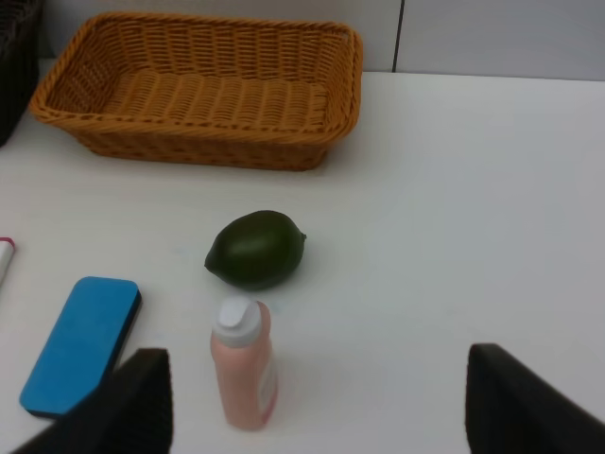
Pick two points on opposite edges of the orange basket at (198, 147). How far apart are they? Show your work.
True size ≈ 29.1 cm
Opposite edges: (40, 82), (360, 98)
Apparent size = √((360 − 40)² + (98 − 82)²) = 320 px
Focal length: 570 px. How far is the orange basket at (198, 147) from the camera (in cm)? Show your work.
Distance from the camera = focal length × true size ÷ apparent size = 570 × 29.1 ÷ 320 = 51.8 cm
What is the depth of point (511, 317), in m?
0.433
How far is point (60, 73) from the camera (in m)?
0.535
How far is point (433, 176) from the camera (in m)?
0.530
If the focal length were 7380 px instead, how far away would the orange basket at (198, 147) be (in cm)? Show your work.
Distance from the camera = focal length × true size ÷ apparent size = 7380 × 29.1 ÷ 320 = 671.1 cm
